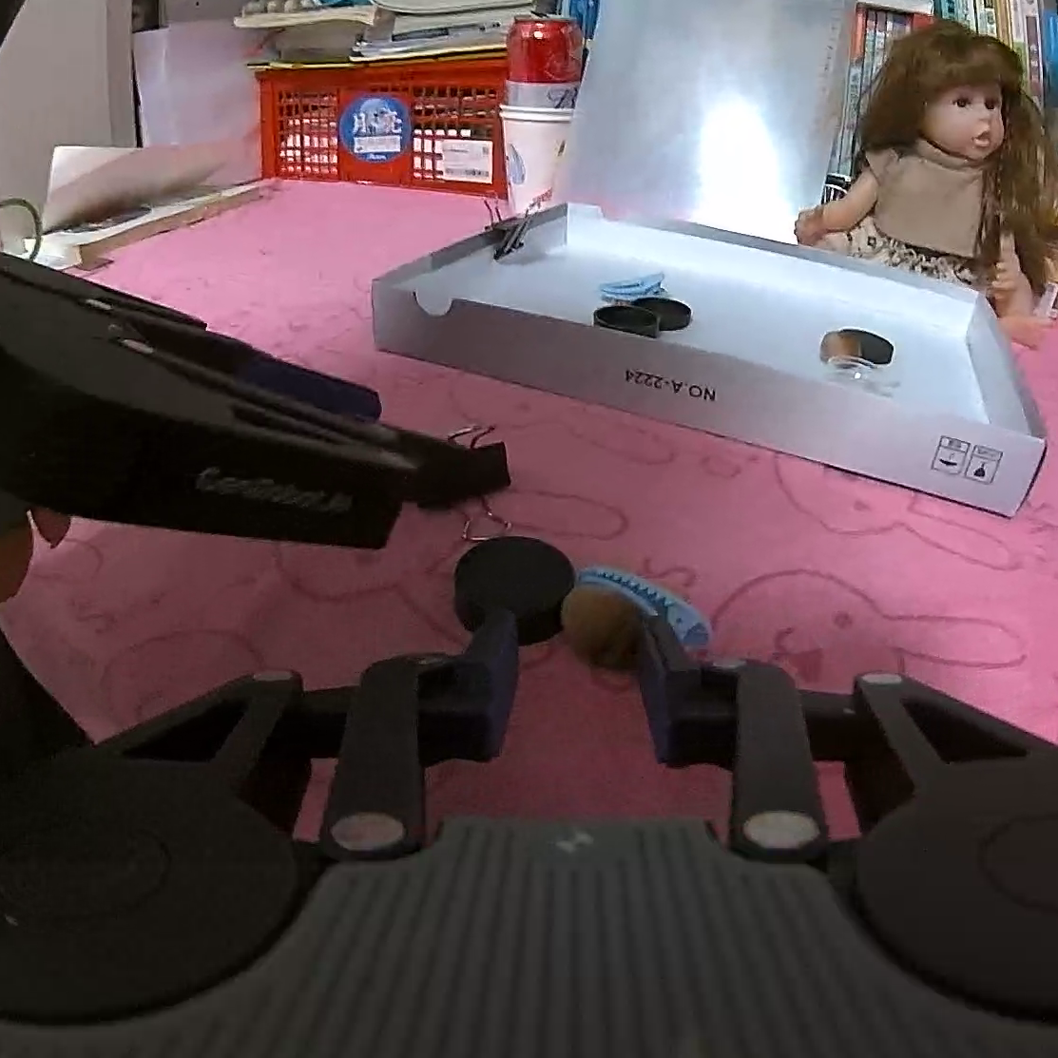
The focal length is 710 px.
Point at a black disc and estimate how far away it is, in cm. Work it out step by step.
Pixel: (524, 579)
Opposite edges: (454, 572), (563, 600)
Size in pixels = sqrt((563 - 454)^2 + (600 - 572)^2) = 113 px
Physical size: about 3.1 cm
Distance = focal length * physical size / size in pixels = 710 * 3.1 / 113 = 19.5 cm
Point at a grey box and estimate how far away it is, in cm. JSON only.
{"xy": [952, 424], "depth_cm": 23.5}
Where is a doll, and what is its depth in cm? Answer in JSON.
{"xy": [956, 192], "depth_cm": 45.3}
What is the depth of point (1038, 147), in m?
0.421
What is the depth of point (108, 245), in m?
0.499
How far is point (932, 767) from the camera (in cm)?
6.2
